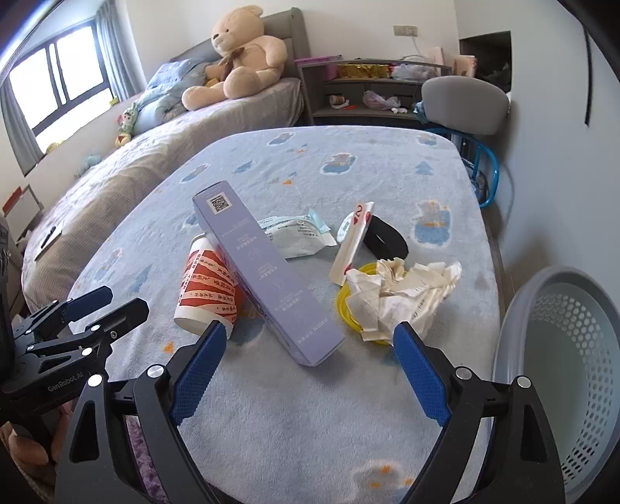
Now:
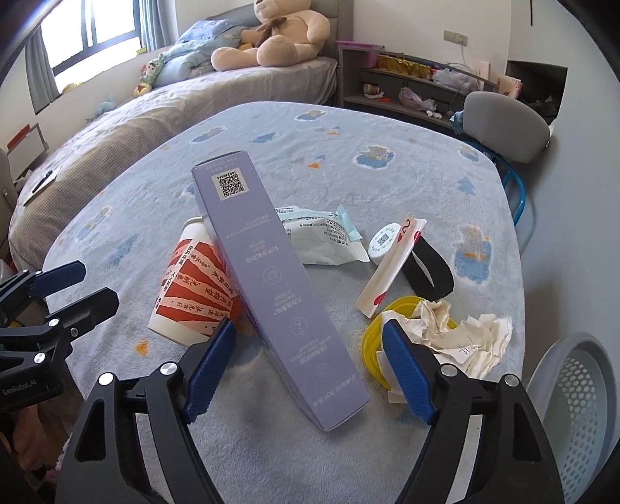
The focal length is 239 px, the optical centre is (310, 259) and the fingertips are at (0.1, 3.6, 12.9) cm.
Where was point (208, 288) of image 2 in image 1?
[215, 280]
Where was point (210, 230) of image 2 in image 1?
[211, 240]
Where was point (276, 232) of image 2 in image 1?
[254, 228]
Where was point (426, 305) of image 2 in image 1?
[382, 263]
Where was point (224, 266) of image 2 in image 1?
[224, 261]
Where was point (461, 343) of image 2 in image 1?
[414, 285]
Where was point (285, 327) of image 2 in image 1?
[269, 286]
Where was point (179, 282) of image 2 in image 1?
[194, 280]
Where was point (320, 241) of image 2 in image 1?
[296, 238]
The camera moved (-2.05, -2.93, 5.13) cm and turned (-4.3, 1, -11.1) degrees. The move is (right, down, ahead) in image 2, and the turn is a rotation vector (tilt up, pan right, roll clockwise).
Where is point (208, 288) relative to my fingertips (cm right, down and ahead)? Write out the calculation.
Match in image 1: (215, 280)
Lens distortion: small
With the camera's turn undone = (215, 280) rotated by (4.3, -1, 11.1) degrees = (210, 243)
Shift in y = 243 - 288 = -45 px
Pixels from centre = 243 - 259 = -16 px
Depth = (focal length * move down - pixels from centre * move ahead) / shift = (239 * (-2.93) - (-16) * 5.13) / (-45) = (-700.27 - (-82.08)) / (-45) = -618.19 / (-45) = 13.7 cm
Right of the camera ≈ -6.3 cm
Down from the camera ≈ 1.8 cm
Offset = (right, down, depth) - fingertips = (-6.3, 1.8, 13.7) - (0.1, 3.6, 12.9) = (-6.4, -1.8, 0.8) cm
Would closing now pinch that exact spot? no
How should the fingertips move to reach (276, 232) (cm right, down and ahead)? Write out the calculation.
Match in image 1: (254, 228)
Lens distortion: too large to triangulate
Depth by eye ≈ 11.0 cm
Right of the camera = (x - centre x) * depth / focal length = (276 - 310) * 11.0 / 239 = -1.6 cm
Down from the camera = (y - centre y) * depth / focal length = (232 - 259) * 11.0 / 239 = -1.2 cm
Offset = (right, down, depth) - fingertips = (-1.6, -1.2, 11.0) - (0.1, 3.6, 12.9) = (-1.7, -4.8, -1.9) cm
Would closing now pinch that exact spot? no
